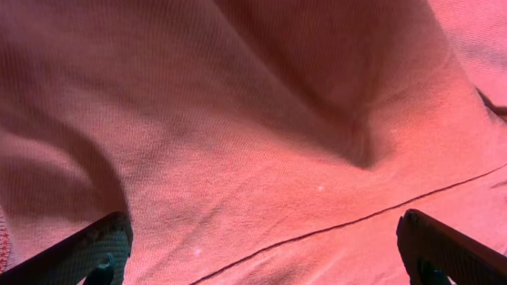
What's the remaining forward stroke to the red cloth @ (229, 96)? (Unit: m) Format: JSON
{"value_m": 0.021}

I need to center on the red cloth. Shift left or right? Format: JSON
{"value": "left"}

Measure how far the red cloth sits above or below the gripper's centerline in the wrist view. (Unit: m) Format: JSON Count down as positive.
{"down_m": -0.036}

